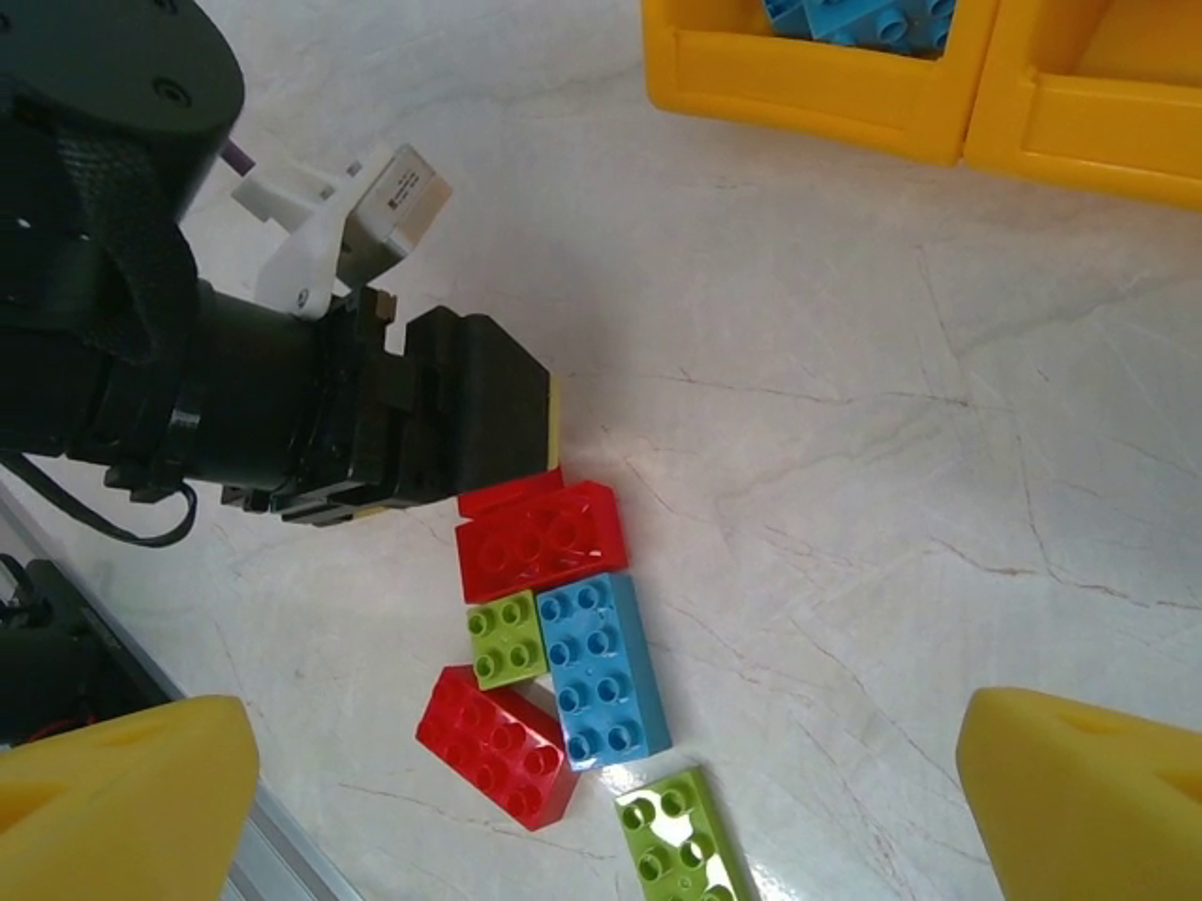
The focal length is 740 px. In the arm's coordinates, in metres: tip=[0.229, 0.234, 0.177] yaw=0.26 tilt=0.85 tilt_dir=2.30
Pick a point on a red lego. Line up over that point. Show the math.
Red lego: pixel (491, 736)
Going straight down, the gripper lands at: (843, 685)
Error right in the image ≈ -0.125 m
Error up in the image ≈ -0.018 m
Image right, in the arm's axes = (cos(yaw), sin(yaw)) = (cos(0.26), sin(0.26)) = (0.966, 0.257)
Image up, in the arm's axes = (-sin(yaw), cos(yaw)) = (-0.257, 0.966)
Move = error right · image right + error up · image up = -0.125 · (0.966, 0.257) + (-0.018) · (-0.257, 0.966) = (-0.116, -0.050) m
New position = tip + move = (0.229, 0.234) + (-0.116, -0.050) = (0.113, 0.184) m
Distance to move = √((-0.116)² + (-0.050)²) = 0.126 m
Lined up already (within 0.02 m)? 0.126 ≥ 0.02, so no
